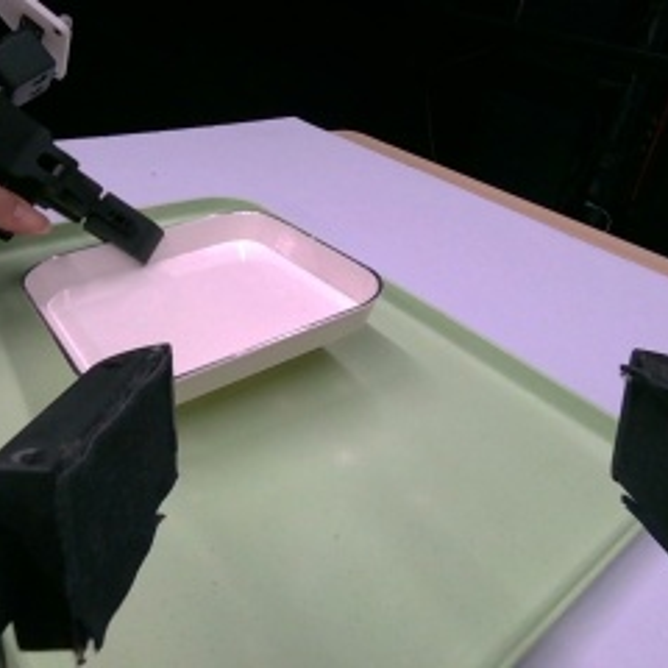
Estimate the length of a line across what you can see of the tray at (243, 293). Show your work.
Actual span ≈ 16.1 cm
Opposite edges: (60, 343), (356, 264)
Span in the image = sqrt((356 - 60)^2 + (343 - 264)^2) = 306 px
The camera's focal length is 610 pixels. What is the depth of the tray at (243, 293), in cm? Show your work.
Distance = focal length * actual span / span in the image = 610 * 16.1 / 306 = 32.1 cm
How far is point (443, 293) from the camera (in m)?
0.416
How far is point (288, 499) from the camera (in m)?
0.245
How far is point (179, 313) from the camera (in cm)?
32.9
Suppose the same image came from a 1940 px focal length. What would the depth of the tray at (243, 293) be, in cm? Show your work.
Distance = focal length * actual span / span in the image = 1940 * 16.1 / 306 = 102.1 cm
